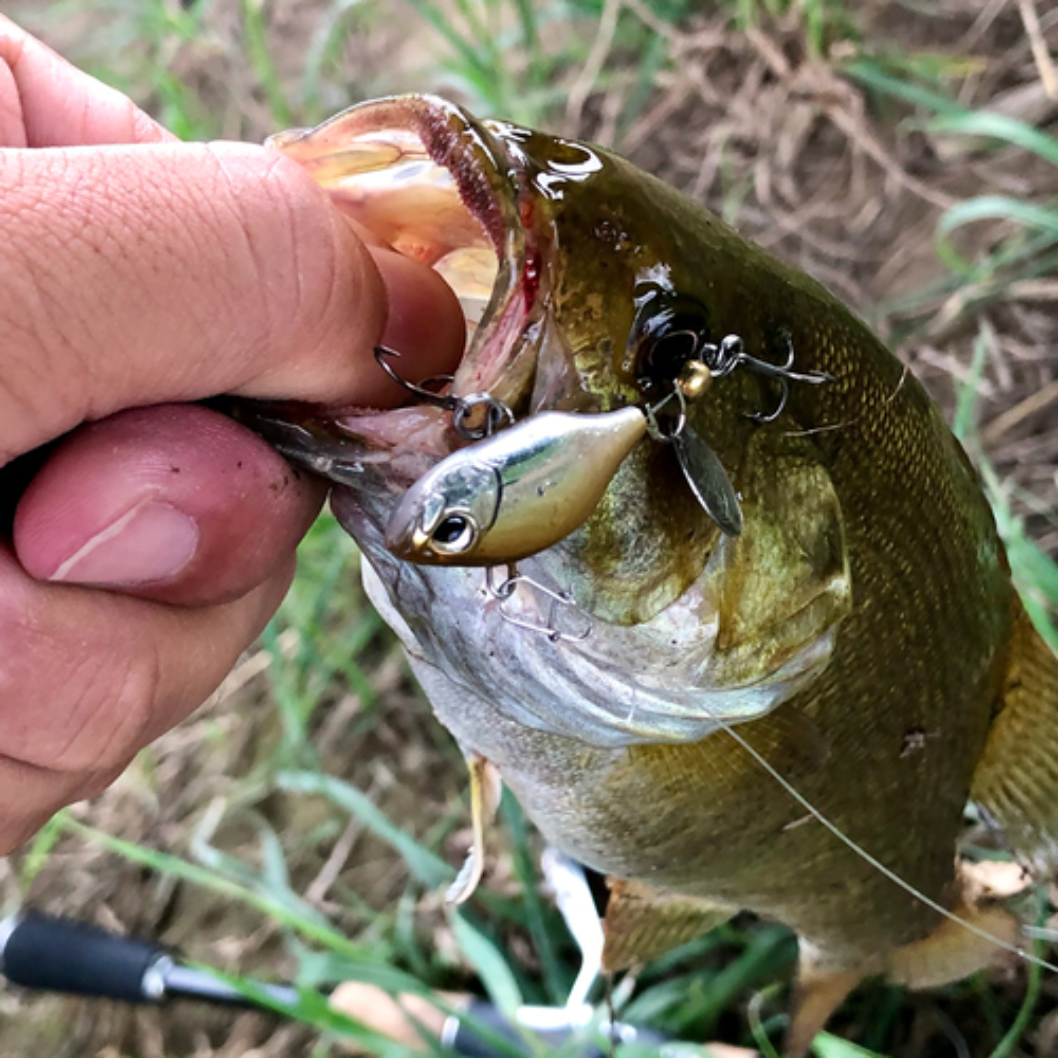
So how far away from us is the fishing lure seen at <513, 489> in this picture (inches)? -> ~7.6 inches
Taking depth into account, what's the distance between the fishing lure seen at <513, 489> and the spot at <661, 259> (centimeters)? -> ~5.0 centimeters
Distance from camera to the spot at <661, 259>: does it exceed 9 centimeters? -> yes
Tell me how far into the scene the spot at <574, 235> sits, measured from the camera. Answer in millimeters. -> ~213 millimeters
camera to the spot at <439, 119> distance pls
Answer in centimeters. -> ~20.8 centimeters
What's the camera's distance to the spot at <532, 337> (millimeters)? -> ~209 millimeters
